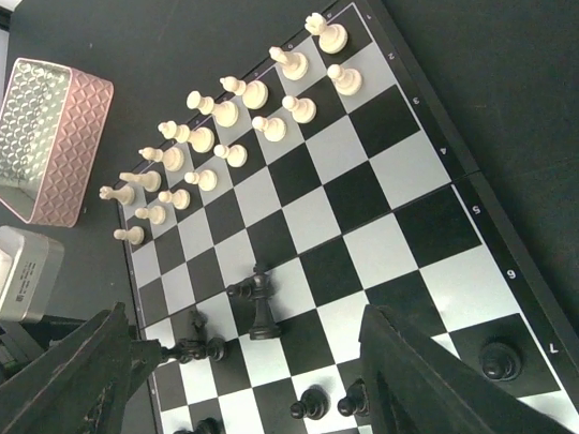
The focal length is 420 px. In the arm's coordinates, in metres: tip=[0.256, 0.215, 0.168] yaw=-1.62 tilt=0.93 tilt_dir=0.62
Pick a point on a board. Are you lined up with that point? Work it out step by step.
Board: at (371, 206)
Spot straight below the gripper: (433, 304)
Offset right in the picture: about -0.028 m
Offset up in the picture: about 0.051 m
Picture right, in the arm's axes = (cos(yaw), sin(yaw)) = (cos(-1.62), sin(-1.62)) = (-0.049, -0.999)
Picture up, in the arm's axes = (-sin(yaw), cos(yaw)) = (0.999, -0.049)
Move = offset right * picture right + offset up * picture up = -0.028 * (-0.049, -0.999) + 0.051 * (0.999, -0.049) = (0.052, 0.025) m
Target = tip + move = (0.256, 0.215) + (0.052, 0.025) = (0.308, 0.240) m
Distance to move = sqrt(0.052^2 + 0.025^2) = 0.058 m
Lined up (within 0.02 m)? 0.058 >= 0.02, so no
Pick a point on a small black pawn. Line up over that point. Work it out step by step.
Small black pawn: at (312, 406)
Spot straight below the gripper: (433, 304)
Offset right in the picture: about -0.066 m
Offset up in the picture: about -0.055 m
Picture right, in the arm's axes = (cos(yaw), sin(yaw)) = (cos(-1.62), sin(-1.62)) = (-0.049, -0.999)
Picture up, in the arm's axes = (-sin(yaw), cos(yaw)) = (0.999, -0.049)
Move = offset right * picture right + offset up * picture up = -0.066 * (-0.049, -0.999) + (-0.055) * (0.999, -0.049) = (-0.052, 0.069) m
Target = tip + move = (0.256, 0.215) + (-0.052, 0.069) = (0.204, 0.284) m
Distance to move = sqrt((-0.052)^2 + 0.069^2) = 0.086 m
Lined up already (within 0.02 m)? 0.086 >= 0.02, so no
